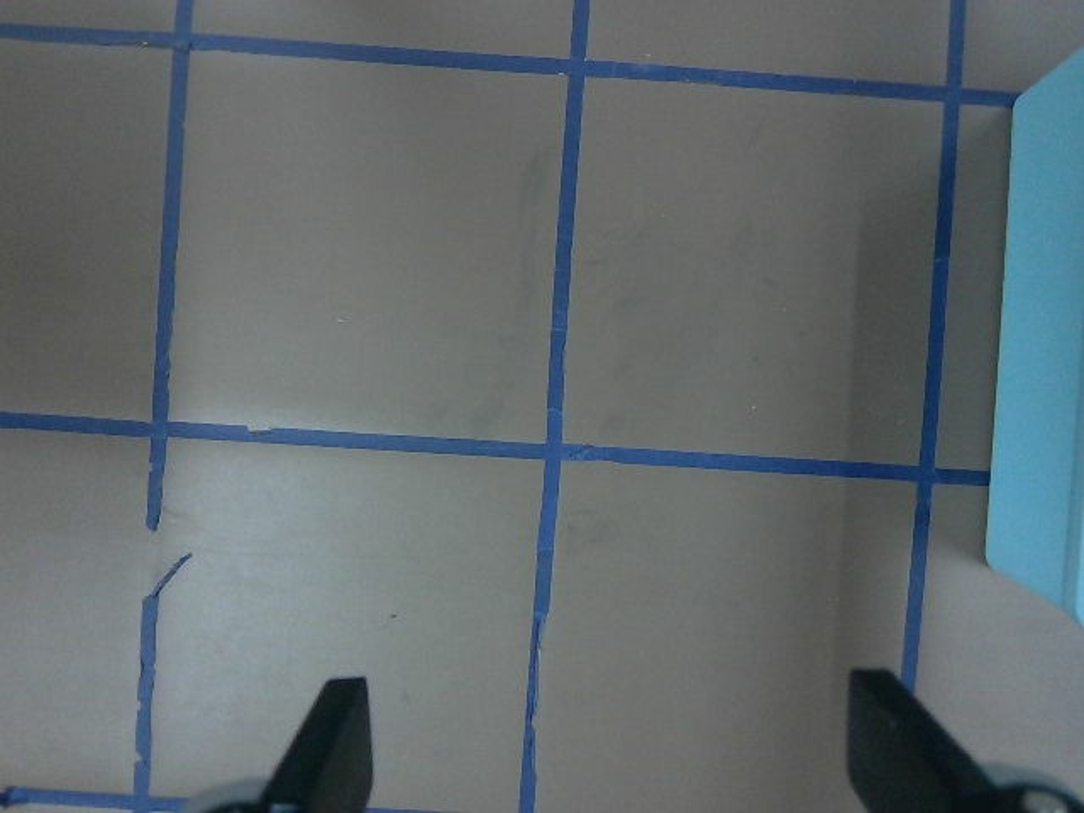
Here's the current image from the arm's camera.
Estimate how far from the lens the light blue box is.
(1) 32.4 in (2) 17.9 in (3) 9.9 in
(2) 17.9 in
